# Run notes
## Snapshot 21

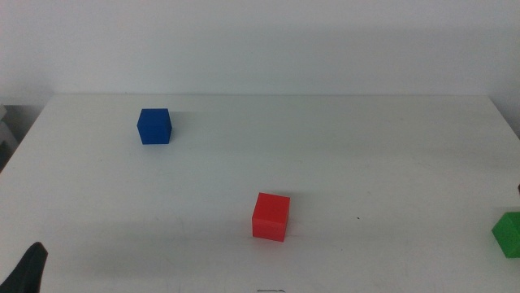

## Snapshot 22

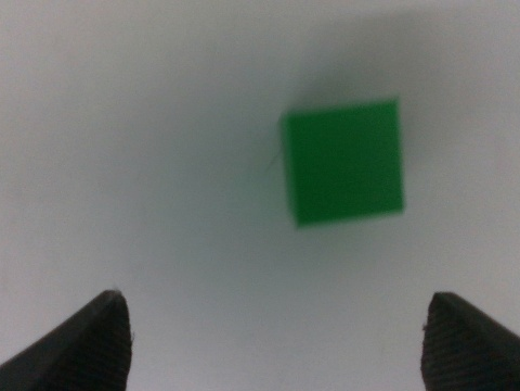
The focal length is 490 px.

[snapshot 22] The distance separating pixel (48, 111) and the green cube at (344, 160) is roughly 15.5 cm.
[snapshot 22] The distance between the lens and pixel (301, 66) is 25.8 cm.
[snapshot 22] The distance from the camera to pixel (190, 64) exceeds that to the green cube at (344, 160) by 4.3 cm.
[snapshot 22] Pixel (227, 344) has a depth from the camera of 27.2 cm.
